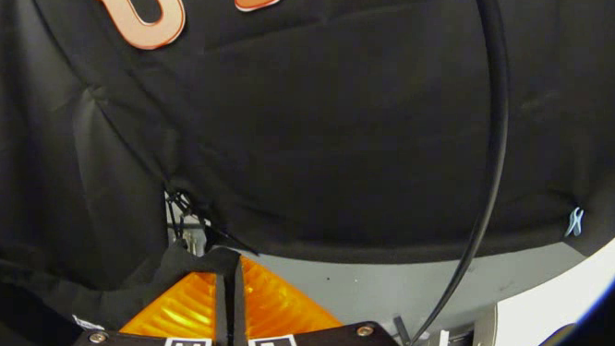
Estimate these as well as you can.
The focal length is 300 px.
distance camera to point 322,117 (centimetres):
81
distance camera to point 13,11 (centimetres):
49
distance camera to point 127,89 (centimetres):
90
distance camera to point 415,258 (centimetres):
124
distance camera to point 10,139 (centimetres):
58
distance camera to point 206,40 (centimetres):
69
